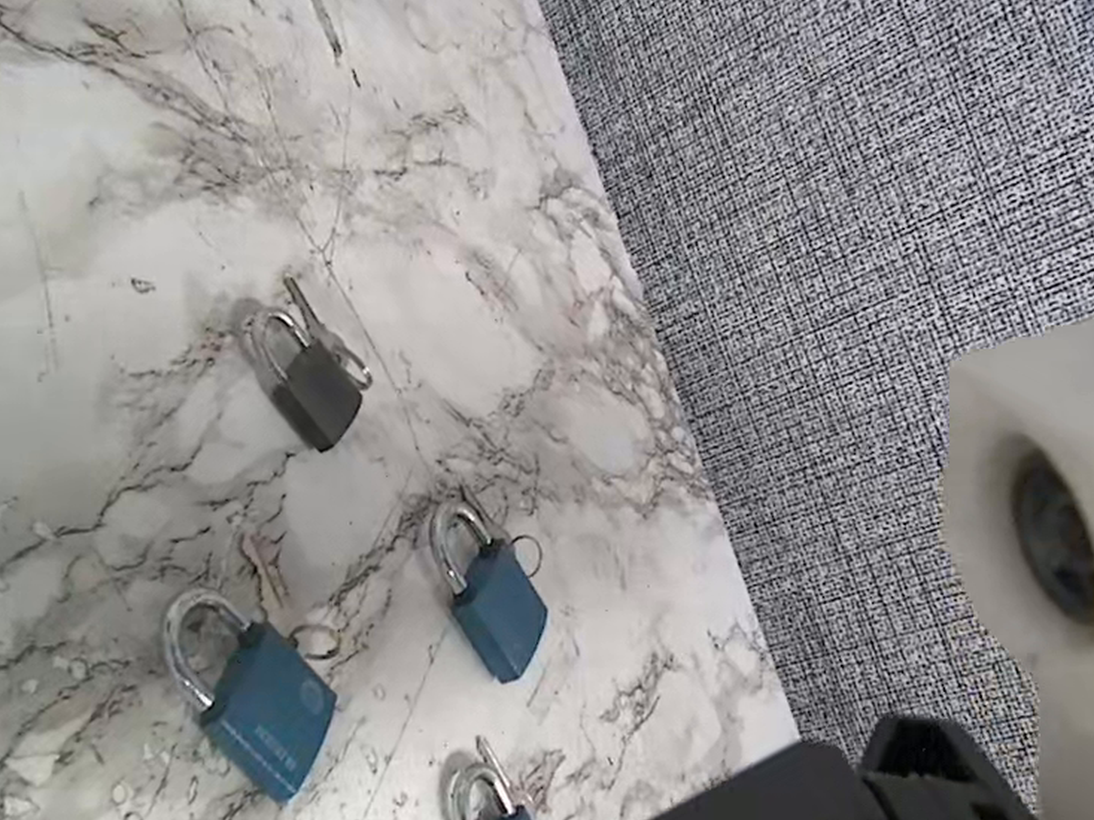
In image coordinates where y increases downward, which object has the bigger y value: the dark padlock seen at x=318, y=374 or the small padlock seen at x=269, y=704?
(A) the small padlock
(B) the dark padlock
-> A
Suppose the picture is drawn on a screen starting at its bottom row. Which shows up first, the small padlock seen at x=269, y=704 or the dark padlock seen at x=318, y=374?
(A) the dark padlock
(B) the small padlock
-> B
